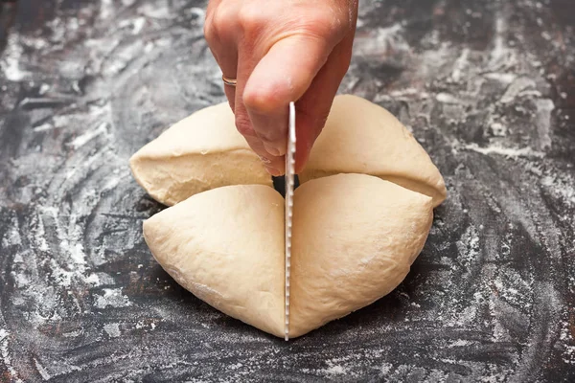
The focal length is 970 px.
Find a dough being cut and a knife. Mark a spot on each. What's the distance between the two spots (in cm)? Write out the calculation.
Dough being cut: at (329, 216), depth ≈ 64.1 cm
Knife: at (290, 206), depth ≈ 59.5 cm
Gap across the image ≈ 2.7 cm
Depth gap = 64.1 - 59.5 = 4.6 cm
Total distance = sqrt(gap across the image^2 + depth gap^2) = sqrt(2.7^2 + 4.6^2) = 5.3 cm
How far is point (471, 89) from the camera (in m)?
0.850
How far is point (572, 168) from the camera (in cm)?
76.4
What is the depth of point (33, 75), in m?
0.880
